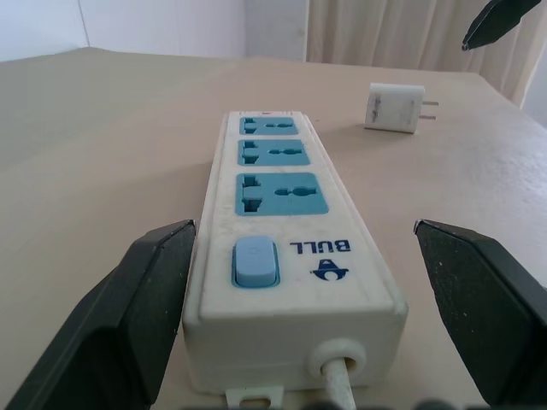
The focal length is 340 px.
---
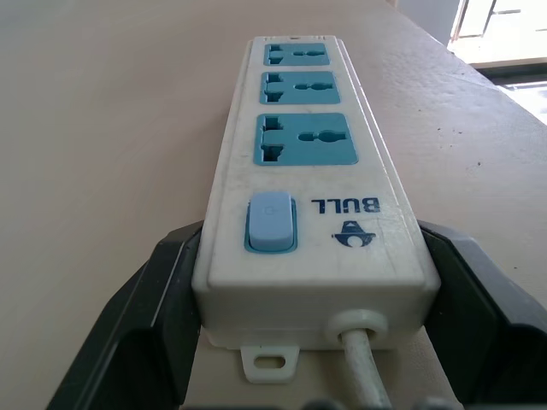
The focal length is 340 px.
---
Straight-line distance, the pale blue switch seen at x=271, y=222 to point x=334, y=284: 0.021 metres.
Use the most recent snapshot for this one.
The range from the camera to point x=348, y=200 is 0.091 metres.
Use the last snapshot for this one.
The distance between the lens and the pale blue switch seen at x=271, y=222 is 0.082 metres.
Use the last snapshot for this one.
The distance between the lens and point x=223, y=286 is 0.074 metres.
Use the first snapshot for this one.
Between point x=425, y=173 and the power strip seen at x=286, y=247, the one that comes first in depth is the power strip seen at x=286, y=247.
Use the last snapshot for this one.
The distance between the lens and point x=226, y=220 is 0.088 metres.
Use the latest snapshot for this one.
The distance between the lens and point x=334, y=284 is 0.074 metres.
